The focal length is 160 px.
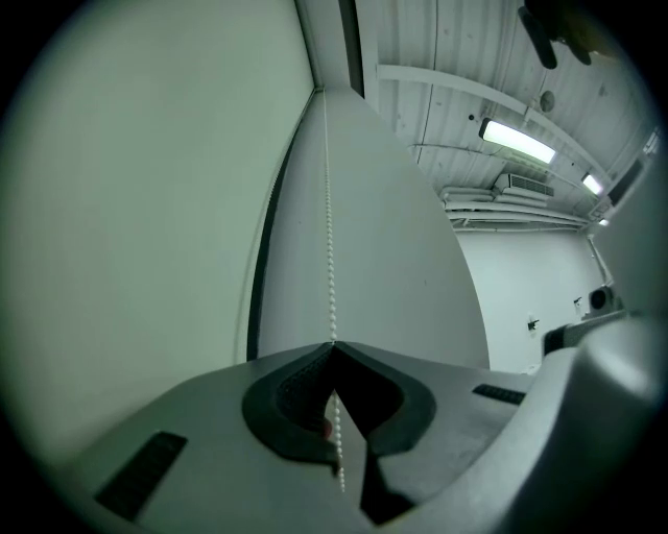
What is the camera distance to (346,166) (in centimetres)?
23.2

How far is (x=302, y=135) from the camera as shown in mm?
316

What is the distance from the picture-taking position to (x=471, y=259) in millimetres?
1809

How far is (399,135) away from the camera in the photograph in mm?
1224

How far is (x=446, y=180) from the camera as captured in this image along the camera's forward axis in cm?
164.6

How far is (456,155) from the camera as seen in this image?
132.7 centimetres

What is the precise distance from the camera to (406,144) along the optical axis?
51.42 inches

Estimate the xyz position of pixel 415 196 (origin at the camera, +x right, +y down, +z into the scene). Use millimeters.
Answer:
(109, -94, 188)

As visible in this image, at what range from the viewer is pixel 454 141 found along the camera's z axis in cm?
118.3

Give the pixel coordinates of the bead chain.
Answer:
(330, 229)
